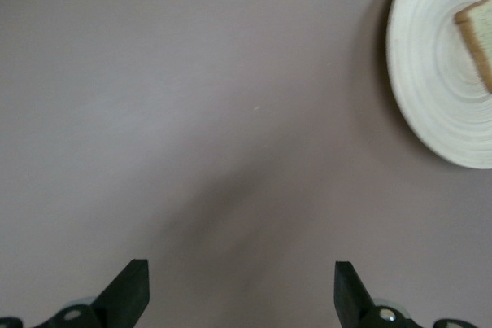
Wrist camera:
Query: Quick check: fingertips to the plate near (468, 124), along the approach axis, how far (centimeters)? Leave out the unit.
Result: 25.1
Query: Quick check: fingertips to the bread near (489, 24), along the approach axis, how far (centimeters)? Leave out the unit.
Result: 25.6
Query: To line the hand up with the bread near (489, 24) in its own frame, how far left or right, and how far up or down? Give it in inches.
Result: right: 11.8, up: 7.8
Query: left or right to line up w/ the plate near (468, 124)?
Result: right
